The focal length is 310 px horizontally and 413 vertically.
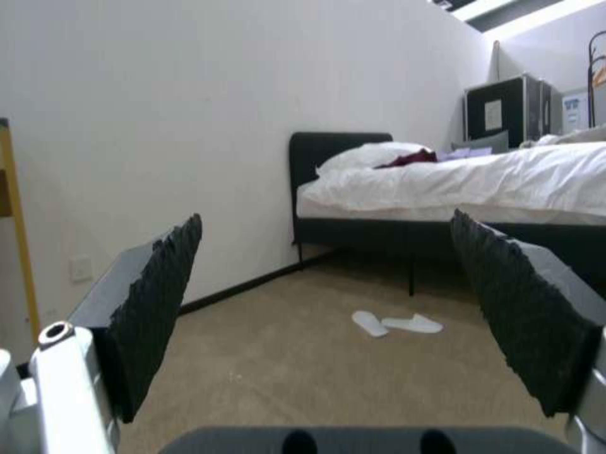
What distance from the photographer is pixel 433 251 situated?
1645 mm

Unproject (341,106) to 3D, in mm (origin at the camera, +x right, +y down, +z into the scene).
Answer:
(346, -836, 2818)

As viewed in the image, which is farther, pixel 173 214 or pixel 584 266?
pixel 173 214

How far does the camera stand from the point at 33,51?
1415mm

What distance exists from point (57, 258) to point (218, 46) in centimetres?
130.3

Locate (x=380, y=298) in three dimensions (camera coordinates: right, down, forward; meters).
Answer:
(0.442, 0.310, 1.783)

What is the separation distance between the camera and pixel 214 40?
2000mm

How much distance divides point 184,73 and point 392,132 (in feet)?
7.468

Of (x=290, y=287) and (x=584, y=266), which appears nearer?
(x=584, y=266)

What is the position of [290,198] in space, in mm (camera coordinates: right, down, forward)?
(-112, -172, 2464)

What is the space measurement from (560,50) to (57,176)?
6.357 meters

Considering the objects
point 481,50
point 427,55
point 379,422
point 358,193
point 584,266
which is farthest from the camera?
point 481,50

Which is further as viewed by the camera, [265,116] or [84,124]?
[265,116]

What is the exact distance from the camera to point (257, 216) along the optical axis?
2.260 metres

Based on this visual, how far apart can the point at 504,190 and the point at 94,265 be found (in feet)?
6.626

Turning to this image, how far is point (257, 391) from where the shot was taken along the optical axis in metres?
1.129

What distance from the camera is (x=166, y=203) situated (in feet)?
6.022

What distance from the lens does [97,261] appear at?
5.275 ft

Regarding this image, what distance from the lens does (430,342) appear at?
4.266 ft

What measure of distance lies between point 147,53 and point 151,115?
0.259m

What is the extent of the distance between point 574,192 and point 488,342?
541mm

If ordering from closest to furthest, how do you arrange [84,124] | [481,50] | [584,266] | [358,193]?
[584,266]
[84,124]
[358,193]
[481,50]

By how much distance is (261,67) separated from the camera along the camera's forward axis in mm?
2240
